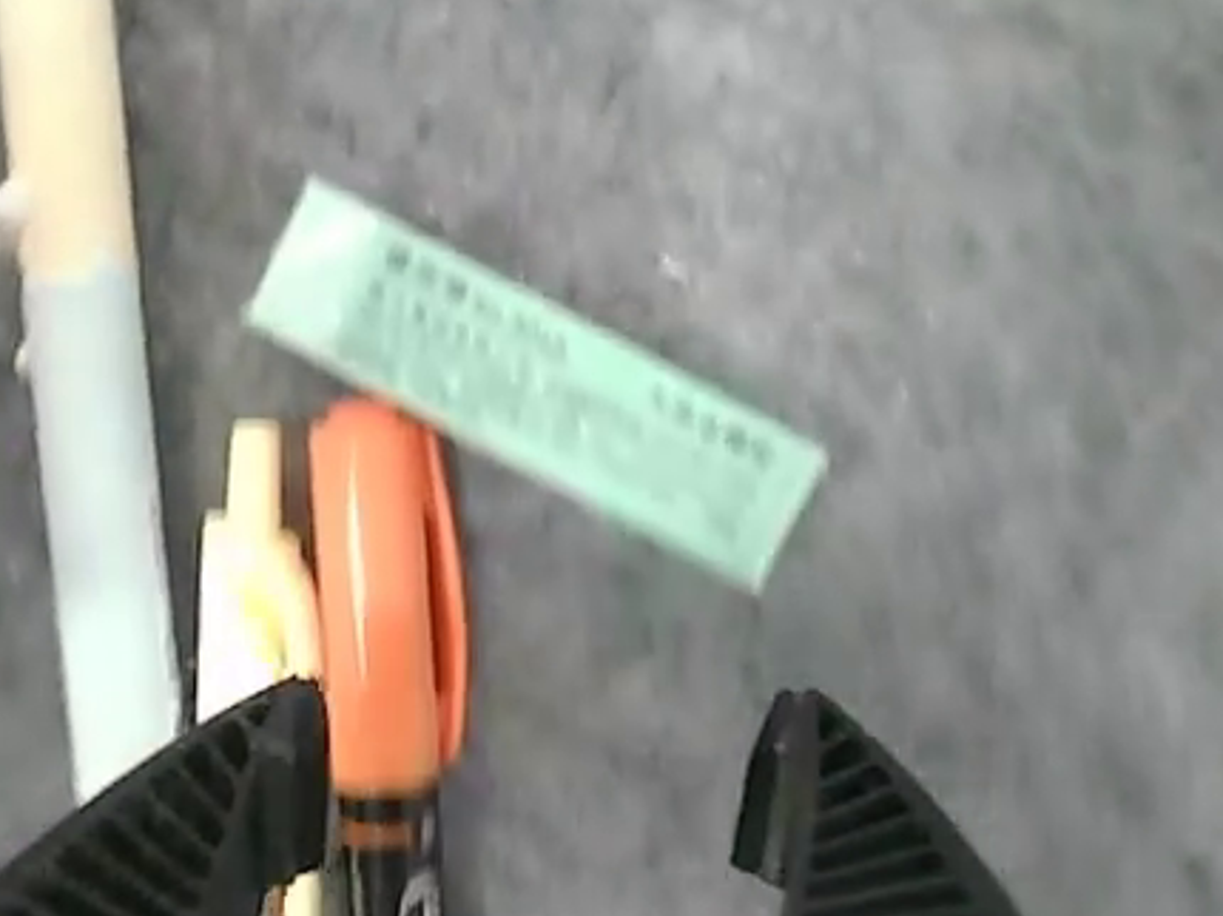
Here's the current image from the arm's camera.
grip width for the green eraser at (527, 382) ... 16 mm.
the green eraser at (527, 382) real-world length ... 60 mm.
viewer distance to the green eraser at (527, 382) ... 130 mm.
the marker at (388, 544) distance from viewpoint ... 138 mm.
